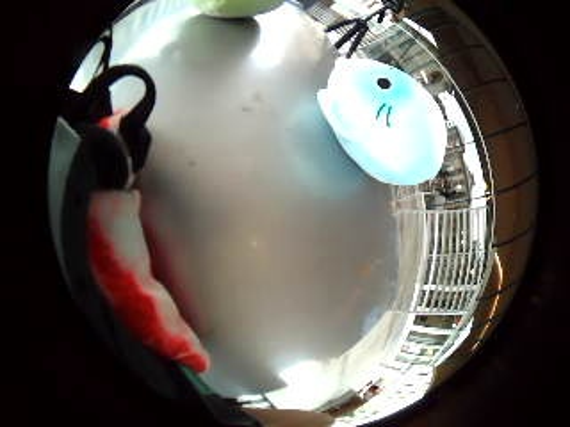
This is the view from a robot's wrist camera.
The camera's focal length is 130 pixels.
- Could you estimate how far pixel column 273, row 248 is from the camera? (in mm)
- approximately 94 mm
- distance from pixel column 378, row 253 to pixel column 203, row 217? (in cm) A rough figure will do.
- approximately 19 cm
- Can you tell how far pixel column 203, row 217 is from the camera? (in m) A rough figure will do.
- approximately 0.07 m
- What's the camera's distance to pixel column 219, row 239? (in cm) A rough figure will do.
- approximately 8 cm
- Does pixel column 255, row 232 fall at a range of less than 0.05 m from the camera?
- no
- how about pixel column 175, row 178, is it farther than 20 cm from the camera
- no
